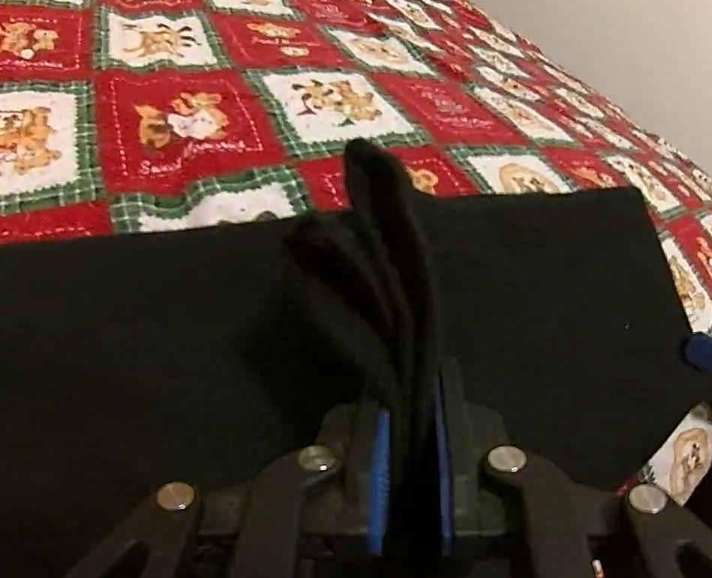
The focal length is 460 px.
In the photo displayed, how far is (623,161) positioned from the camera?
37.0 centimetres

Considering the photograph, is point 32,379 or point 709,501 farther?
point 709,501

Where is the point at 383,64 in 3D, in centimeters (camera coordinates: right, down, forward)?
(1.9, -17.7, 33.0)

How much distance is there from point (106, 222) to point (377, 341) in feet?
0.409

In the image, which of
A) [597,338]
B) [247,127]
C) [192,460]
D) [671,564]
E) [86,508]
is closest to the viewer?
[671,564]

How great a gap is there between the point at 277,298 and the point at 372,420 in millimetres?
74

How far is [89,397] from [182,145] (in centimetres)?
12.9

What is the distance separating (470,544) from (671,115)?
62.46 inches

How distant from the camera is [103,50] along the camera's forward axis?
0.222m

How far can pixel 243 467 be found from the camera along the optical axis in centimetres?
12.7

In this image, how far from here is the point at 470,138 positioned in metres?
0.276

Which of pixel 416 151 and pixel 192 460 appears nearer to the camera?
pixel 192 460

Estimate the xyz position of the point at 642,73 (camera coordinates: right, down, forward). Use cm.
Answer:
(94.2, -71.2, 118.5)

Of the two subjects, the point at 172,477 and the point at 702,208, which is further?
the point at 702,208

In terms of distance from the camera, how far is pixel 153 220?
17.4cm

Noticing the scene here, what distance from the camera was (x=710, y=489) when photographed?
235 millimetres

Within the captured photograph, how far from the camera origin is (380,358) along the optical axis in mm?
110

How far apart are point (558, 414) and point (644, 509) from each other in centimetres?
11.4

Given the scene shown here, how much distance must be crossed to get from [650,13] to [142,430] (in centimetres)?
171.5

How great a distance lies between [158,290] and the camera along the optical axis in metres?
0.147

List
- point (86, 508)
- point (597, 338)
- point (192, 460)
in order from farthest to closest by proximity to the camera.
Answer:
1. point (597, 338)
2. point (192, 460)
3. point (86, 508)

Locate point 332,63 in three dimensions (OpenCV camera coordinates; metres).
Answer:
(-0.020, -0.159, 0.297)

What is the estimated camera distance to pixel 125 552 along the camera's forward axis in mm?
56
